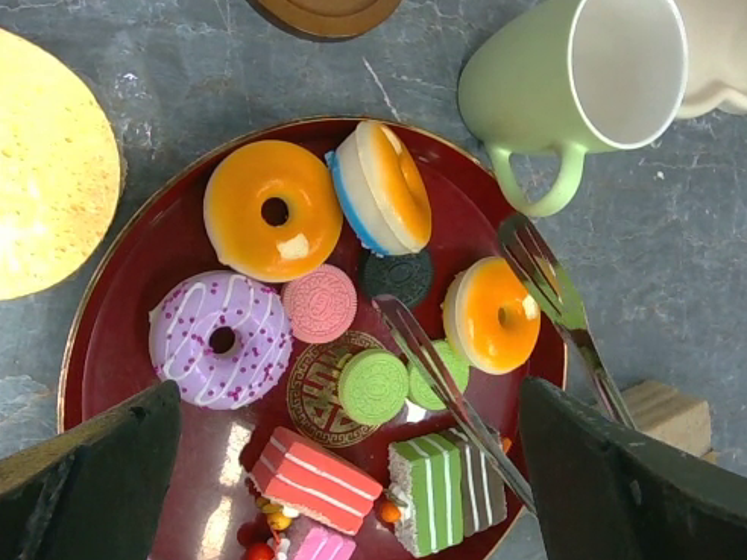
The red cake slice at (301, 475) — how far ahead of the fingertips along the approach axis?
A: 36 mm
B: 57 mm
B
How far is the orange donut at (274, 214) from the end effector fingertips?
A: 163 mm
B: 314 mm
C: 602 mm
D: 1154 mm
A
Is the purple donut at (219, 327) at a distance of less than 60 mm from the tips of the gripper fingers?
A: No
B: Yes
A
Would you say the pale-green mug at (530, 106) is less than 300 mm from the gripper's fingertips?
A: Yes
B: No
A
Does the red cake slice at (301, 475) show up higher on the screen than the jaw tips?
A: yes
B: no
B
